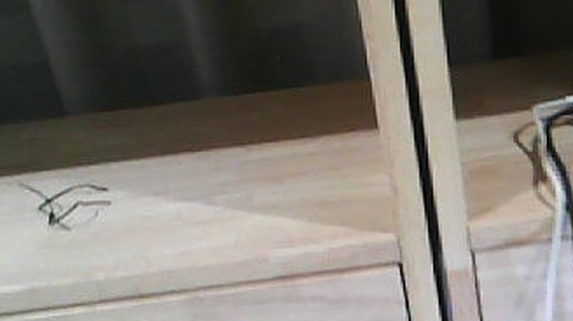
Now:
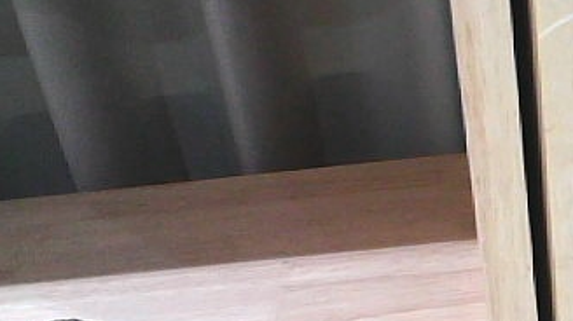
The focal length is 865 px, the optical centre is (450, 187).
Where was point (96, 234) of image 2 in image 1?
[93, 141]
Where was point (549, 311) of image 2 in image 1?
[422, 134]
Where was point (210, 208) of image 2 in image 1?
[182, 121]
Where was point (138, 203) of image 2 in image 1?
[124, 121]
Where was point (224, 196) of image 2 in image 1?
[193, 113]
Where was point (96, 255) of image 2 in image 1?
[96, 153]
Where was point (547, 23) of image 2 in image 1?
out of view
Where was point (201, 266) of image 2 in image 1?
[180, 154]
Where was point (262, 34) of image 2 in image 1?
out of view
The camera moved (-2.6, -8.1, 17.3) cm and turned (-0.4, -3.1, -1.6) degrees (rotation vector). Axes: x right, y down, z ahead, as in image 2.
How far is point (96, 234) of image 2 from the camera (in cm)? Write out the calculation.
In image 1: (93, 141)
Lens distortion: small
With the camera's turn undone = (93, 141) rotated by (0.4, 3.1, 1.6) degrees = (148, 127)
Disparity in y = 127 − 234 = -107 px
Pixels from centre = 127 − 187 = -60 px
Depth = (focal length × move down − pixels from centre × move ahead) / disparity = (865 × (-8.1) − (-60) × 17.3) / (-107) = (-7006.5 − (-1038)) / (-107) = -5968.5 / (-107) = 55.8 cm
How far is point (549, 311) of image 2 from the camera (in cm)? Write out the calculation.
In image 1: (422, 134)
Lens distortion: small
With the camera's turn undone = (422, 134) rotated by (0.4, 3.1, 1.6) degrees = (470, 128)
Disparity in y = 128 − 311 = -183 px
Pixels from centre = 128 − 187 = -59 px
Depth = (focal length × move down − pixels from centre × move ahead) / disparity = (865 × (-8.1) − (-59) × 17.3) / (-183) = (-7006.5 − (-1020.7)) / (-183) = -5985.8 / (-183) = 32.7 cm
